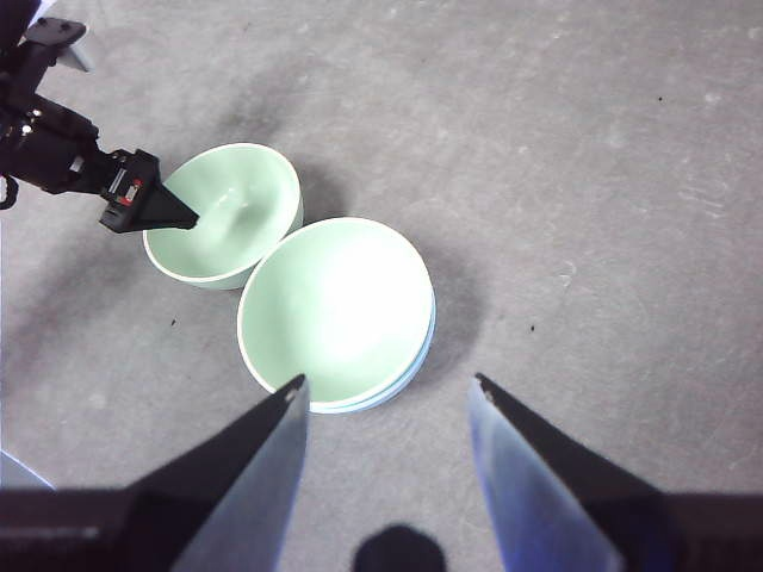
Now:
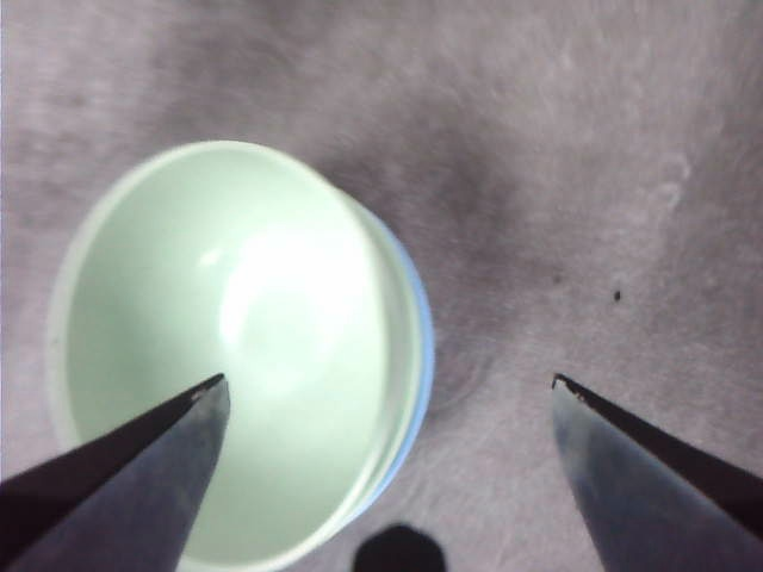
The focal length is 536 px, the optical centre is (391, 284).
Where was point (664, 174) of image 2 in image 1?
[562, 270]
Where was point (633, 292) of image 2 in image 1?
[541, 327]
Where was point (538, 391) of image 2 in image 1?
[483, 375]
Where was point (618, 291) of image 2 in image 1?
[533, 325]
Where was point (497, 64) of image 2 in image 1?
[482, 205]
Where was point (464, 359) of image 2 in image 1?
[443, 354]
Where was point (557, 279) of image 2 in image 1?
[501, 316]
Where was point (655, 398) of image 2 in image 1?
[547, 383]
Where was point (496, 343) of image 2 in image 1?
[463, 347]
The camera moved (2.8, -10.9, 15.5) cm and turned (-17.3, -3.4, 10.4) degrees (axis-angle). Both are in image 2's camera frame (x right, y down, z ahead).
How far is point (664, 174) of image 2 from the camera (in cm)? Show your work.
Match in image 1: (562, 270)
Lens distortion: small
Corrected for the turn = (562, 270) rotated by (17.3, 3.4, -10.4) degrees = (589, 63)
Disparity in y = 63 - 174 = -111 px
Pixels from centre = 63 - 284 = -221 px
Depth = (focal length × move down - pixels from centre × move ahead) / disparity = (536 × (-10.9) - (-221) × 15.5) / (-111) = (-5842.4 - (-3425.5)) / (-111) = -2416.9 / (-111) = 21.8 cm
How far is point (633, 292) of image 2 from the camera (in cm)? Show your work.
Match in image 1: (541, 327)
Lens distortion: small
Corrected for the turn = (541, 327) rotated by (17.3, 3.4, -10.4) degrees = (571, 130)
Disparity in y = 130 - 292 = -162 px
Pixels from centre = 130 - 284 = -154 px
Depth = (focal length × move down - pixels from centre × move ahead) / disparity = (536 × (-10.9) - (-154) × 15.5) / (-162) = (-5842.4 - (-2387)) / (-162) = -3455.4 / (-162) = 21.3 cm
